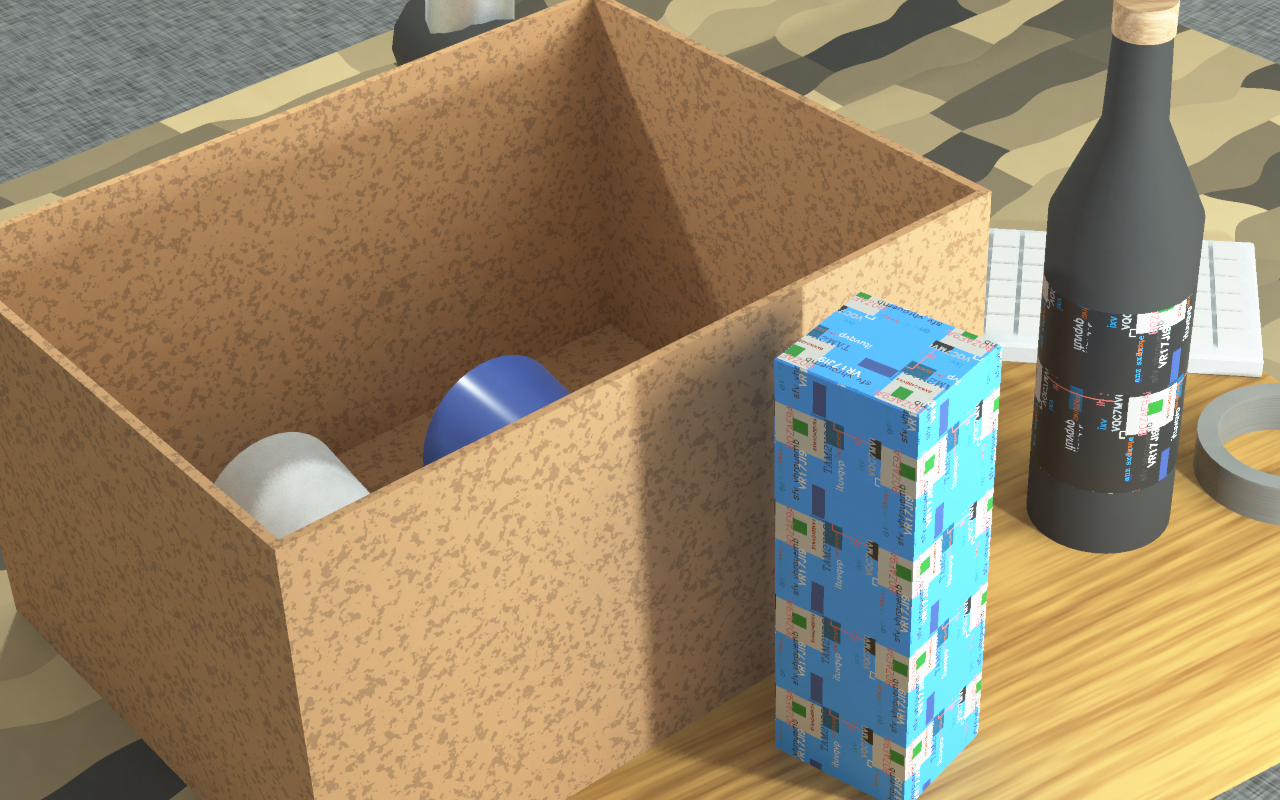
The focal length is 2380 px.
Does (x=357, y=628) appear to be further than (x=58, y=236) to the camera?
No

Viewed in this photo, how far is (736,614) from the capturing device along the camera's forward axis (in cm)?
114.0

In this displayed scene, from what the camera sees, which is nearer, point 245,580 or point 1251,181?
point 245,580

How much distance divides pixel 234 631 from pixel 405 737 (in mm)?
88

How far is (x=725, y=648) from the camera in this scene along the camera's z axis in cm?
114.6

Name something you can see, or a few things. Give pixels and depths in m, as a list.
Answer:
- box [882, 543]: 1.020 m

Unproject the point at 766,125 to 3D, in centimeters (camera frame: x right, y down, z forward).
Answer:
(6.6, -14.2, 123.4)

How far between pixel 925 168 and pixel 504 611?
30.7cm

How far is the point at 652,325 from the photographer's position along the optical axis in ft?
4.591

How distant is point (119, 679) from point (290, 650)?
228mm

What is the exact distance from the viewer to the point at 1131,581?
4.032ft

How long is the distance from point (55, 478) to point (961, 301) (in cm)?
43.6

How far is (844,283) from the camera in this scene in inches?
42.62

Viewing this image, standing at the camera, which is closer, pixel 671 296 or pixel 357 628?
pixel 357 628

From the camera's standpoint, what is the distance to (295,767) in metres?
1.003

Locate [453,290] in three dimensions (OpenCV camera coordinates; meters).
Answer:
(-0.105, -0.062, 1.340)

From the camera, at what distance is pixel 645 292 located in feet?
4.564

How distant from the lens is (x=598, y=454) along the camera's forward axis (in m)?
1.023
